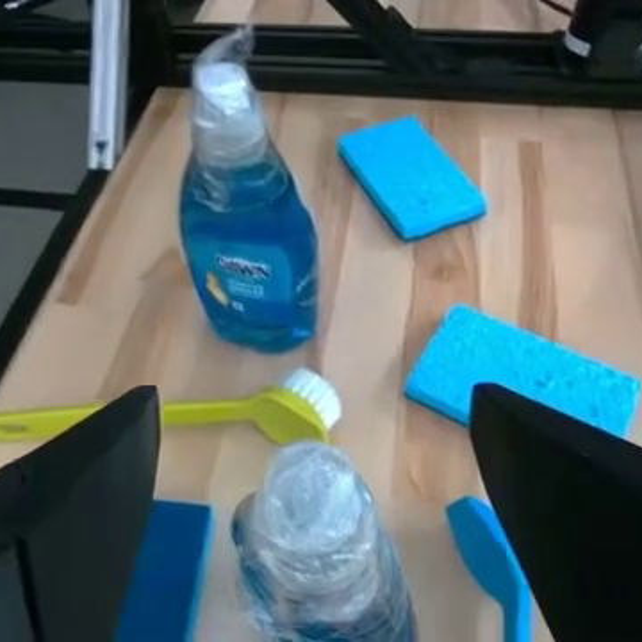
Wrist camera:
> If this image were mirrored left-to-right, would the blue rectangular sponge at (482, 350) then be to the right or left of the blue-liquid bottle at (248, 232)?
Left.
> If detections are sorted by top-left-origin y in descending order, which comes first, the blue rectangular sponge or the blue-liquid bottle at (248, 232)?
The blue rectangular sponge.
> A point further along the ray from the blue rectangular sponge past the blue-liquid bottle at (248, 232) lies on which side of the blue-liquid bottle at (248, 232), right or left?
Left.
